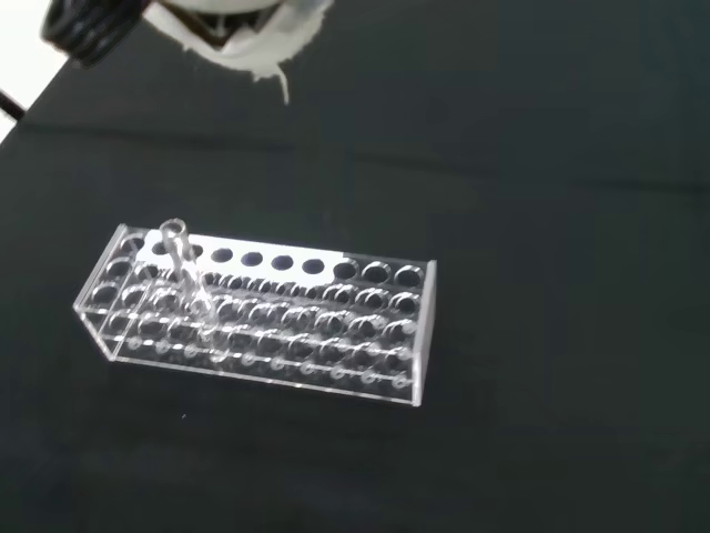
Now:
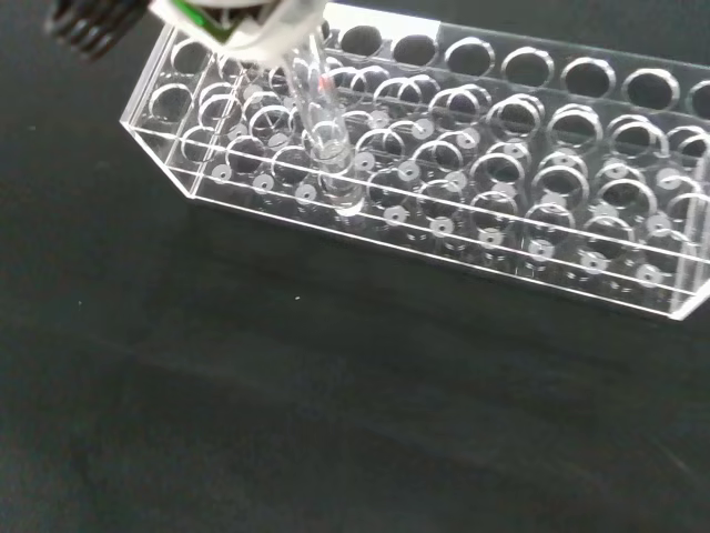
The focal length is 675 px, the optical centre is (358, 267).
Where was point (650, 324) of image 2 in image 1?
[403, 411]
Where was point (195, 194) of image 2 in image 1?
[116, 356]
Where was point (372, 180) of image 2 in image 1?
[234, 337]
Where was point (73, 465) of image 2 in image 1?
out of view
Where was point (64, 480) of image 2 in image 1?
out of view
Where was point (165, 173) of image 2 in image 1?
[97, 342]
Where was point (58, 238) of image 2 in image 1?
[18, 390]
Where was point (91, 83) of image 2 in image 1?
[47, 292]
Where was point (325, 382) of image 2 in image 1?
[201, 464]
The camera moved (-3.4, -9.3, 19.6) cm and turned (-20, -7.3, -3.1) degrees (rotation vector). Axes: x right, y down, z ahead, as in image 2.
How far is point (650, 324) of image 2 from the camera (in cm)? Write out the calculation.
Match in image 1: (403, 411)
Lens distortion: small
With the camera's turn undone = (403, 411) rotated by (20, 7.3, 3.1) degrees = (489, 177)
Disparity in x = 489 − 650 = -161 px
Pixels from centre = 489 − 358 = 131 px
Depth = (focal length × move right − pixels from centre × move ahead) ÷ disparity = (675 × (-3.4) − 131 × 19.6) ÷ (-161) = (-2295 − 2567.6) ÷ (-161) = -4862.6 ÷ (-161) = 30.2 cm
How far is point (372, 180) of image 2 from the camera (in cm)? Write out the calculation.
Match in image 1: (234, 337)
Lens distortion: small
With the camera's turn undone = (234, 337) rotated by (20, 7.3, 3.1) degrees = (323, 94)
Disparity in y = 94 − 180 = -86 px
Pixels from centre = 94 − 267 = -173 px
Depth = (focal length × move down − pixels from centre × move ahead) ÷ disparity = (675 × (-9.3) − (-173) × 19.6) ÷ (-86) = (-6277.5 − (-3390.8)) ÷ (-86) = -2886.7 ÷ (-86) = 33.6 cm
